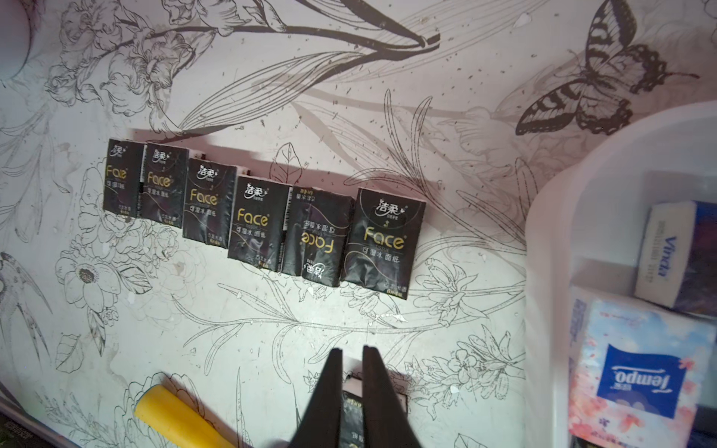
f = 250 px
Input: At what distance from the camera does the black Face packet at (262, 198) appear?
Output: ~7.4 inches
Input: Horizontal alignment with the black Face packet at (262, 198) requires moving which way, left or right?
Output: left
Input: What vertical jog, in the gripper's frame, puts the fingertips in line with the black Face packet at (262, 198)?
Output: up: 0.7 inches
